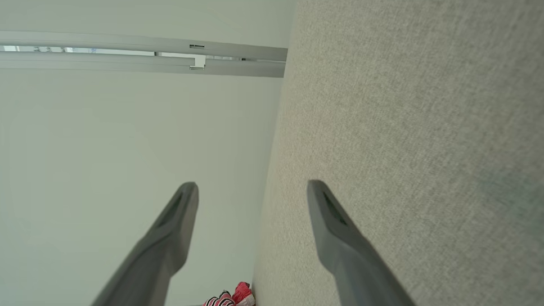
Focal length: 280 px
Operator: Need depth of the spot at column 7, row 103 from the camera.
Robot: Roughly 55.3 cm from the viewpoint.
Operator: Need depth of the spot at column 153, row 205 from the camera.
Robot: Roughly 76.2 cm from the viewpoint.
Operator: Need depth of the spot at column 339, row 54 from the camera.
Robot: Roughly 22.6 cm from the viewpoint.
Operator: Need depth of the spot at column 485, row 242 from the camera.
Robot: Roughly 11.9 cm from the viewpoint.
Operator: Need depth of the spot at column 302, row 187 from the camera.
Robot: Roughly 28.9 cm from the viewpoint.
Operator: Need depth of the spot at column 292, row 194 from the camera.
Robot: Roughly 31.8 cm from the viewpoint.
